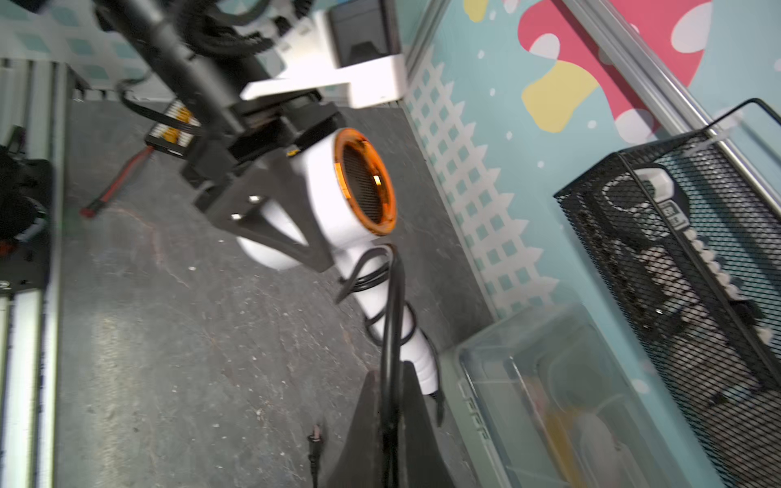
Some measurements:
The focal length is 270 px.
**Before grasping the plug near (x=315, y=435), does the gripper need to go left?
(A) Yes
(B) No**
A

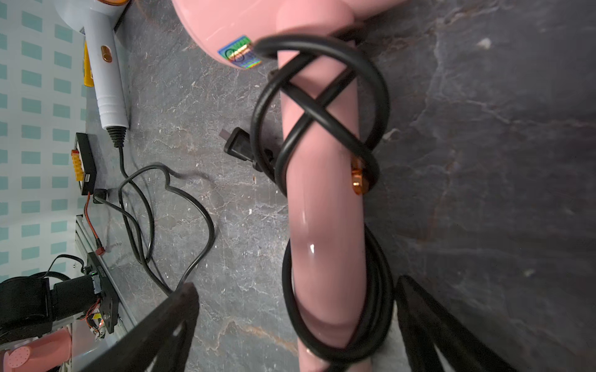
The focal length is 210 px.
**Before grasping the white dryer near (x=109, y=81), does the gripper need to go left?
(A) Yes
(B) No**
A

